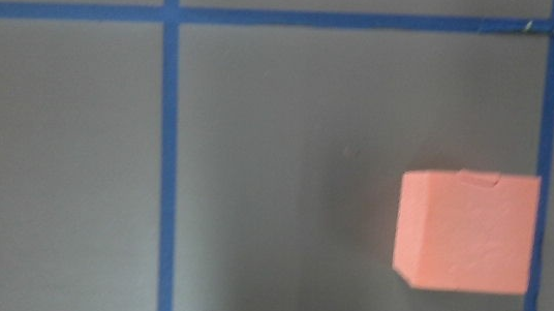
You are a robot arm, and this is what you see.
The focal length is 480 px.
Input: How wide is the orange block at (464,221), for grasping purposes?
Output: 79 millimetres
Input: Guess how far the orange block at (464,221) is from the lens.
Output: 251 millimetres
